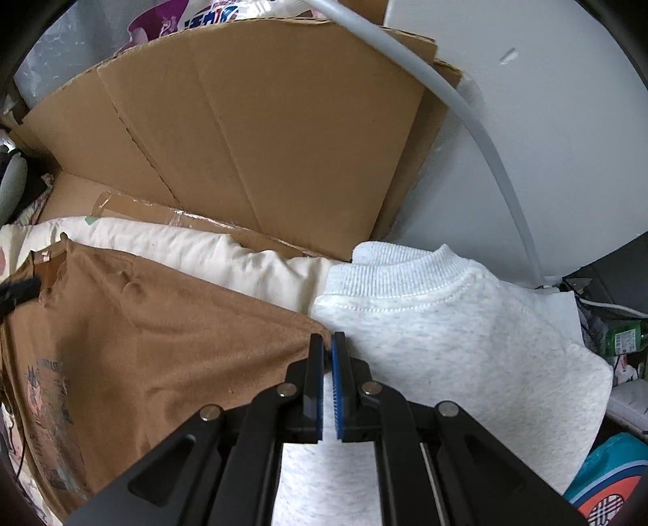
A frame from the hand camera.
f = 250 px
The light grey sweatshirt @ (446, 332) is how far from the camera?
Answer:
12.9cm.
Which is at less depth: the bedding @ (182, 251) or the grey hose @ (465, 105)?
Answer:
The grey hose.
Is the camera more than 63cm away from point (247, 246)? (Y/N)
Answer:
N.
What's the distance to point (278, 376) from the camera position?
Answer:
15.1cm.
